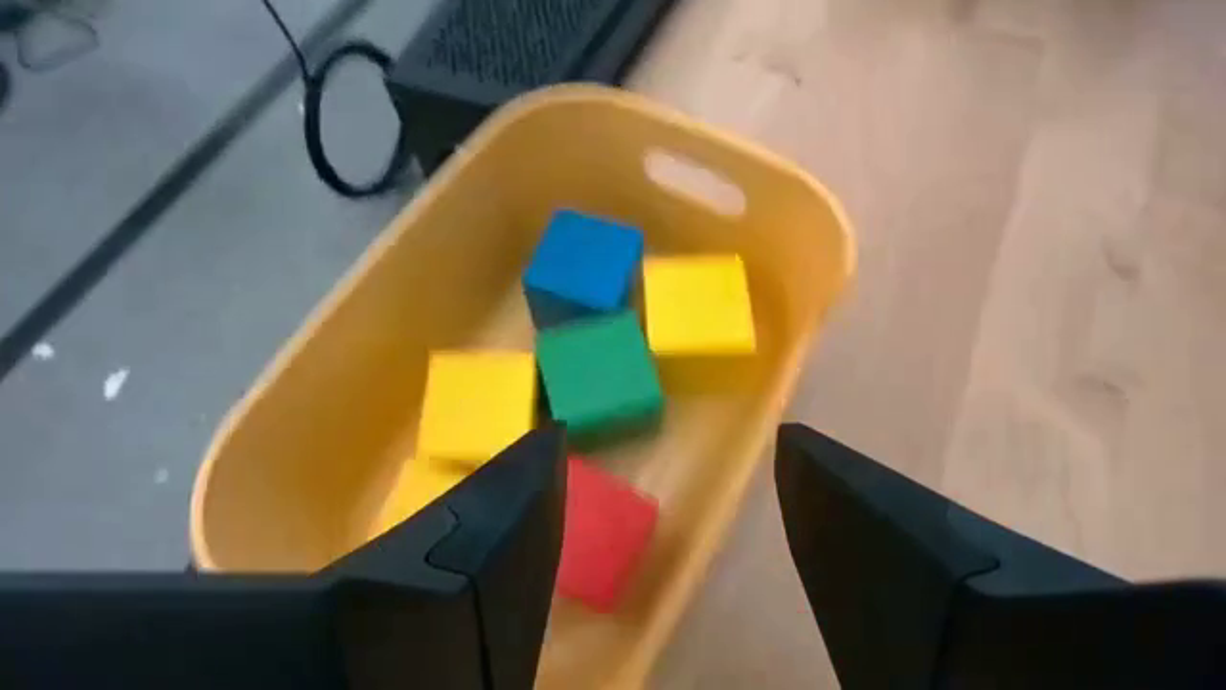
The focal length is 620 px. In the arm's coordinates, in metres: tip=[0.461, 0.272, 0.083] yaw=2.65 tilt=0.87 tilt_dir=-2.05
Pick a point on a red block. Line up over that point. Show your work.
Red block: pixel (604, 537)
Spot straight below the gripper: (664, 522)
Error right in the picture ≈ -0.014 m
Error up in the picture ≈ -0.003 m
Picture right, in the arm's axes = (cos(yaw), sin(yaw)) = (cos(2.65), sin(2.65)) = (-0.882, 0.472)
Picture up, in the arm's axes = (-sin(yaw), cos(yaw)) = (-0.472, -0.882)
Move = error right × picture right + error up × picture up = -0.014 × (-0.882, 0.472) + (-0.003) × (-0.472, -0.882) = (0.014, -0.004) m
Target = tip + move = (0.461, 0.272) + (0.014, -0.004) = (0.475, 0.268) m
Length of the move = √(0.014² + (-0.004)²) = 0.015 m
Lined up to begin with (within 0.02 m)? 0.015 < 0.02, so yes
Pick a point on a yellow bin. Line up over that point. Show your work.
Yellow bin: pixel (336, 365)
Spot straight below the gripper: (664, 522)
Error right in the picture ≈ -0.077 m
Error up in the picture ≈ 0.032 m
Picture right, in the arm's axes = (cos(yaw), sin(yaw)) = (cos(2.65), sin(2.65)) = (-0.882, 0.472)
Picture up, in the arm's axes = (-sin(yaw), cos(yaw)) = (-0.472, -0.882)
Move = error right × picture right + error up × picture up = -0.077 × (-0.882, 0.472) + 0.032 × (-0.472, -0.882) = (0.053, -0.065) m
Target = tip + move = (0.461, 0.272) + (0.053, -0.065) = (0.514, 0.207) m
Length of the move = √(0.053² + (-0.065)²) = 0.084 m
Lined up to begin with (within 0.02 m)? 0.084 ≥ 0.02, so no
